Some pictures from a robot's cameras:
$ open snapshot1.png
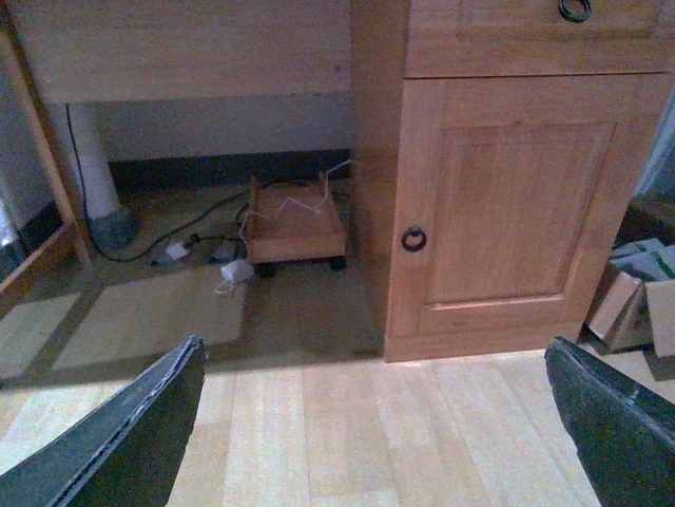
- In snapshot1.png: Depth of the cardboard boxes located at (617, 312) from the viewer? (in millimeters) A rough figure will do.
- Looks like 800 millimetres.
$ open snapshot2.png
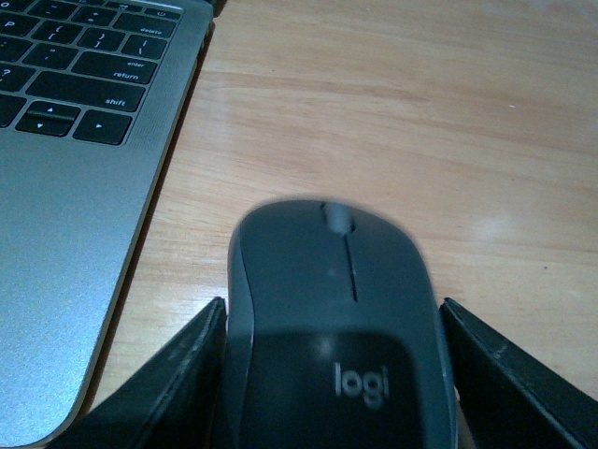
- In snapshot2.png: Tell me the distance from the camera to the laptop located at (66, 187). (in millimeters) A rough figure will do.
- Roughly 117 millimetres.
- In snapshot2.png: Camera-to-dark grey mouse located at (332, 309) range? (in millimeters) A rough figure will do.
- Approximately 85 millimetres.
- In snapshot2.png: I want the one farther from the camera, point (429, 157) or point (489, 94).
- It would be point (489, 94).
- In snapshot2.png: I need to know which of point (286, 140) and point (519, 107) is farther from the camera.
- Point (519, 107) lies farther out.
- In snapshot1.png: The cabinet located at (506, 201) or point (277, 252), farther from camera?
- Point (277, 252) is more distant.
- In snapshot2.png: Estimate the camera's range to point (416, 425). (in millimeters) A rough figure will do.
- I'd say 74 millimetres.
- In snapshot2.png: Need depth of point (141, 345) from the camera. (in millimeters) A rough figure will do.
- Looks like 103 millimetres.
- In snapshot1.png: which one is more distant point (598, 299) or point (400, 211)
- Farther: point (598, 299)
